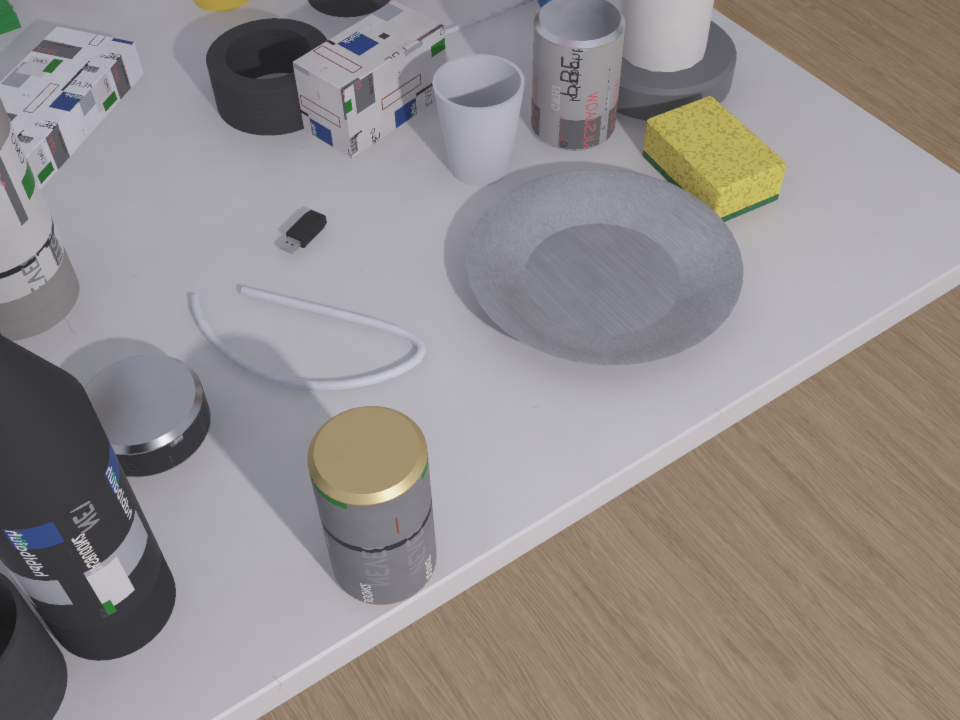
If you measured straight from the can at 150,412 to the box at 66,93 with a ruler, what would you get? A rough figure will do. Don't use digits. Thirty-seven centimetres
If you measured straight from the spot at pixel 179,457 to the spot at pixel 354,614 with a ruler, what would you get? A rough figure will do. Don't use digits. Seventeen centimetres
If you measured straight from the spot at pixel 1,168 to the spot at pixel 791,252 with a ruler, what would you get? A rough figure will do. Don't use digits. Fifty-eight centimetres
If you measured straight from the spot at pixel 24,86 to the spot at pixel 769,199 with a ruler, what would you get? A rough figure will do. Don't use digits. Sixty-five centimetres
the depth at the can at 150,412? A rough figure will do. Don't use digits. Seventy-two centimetres
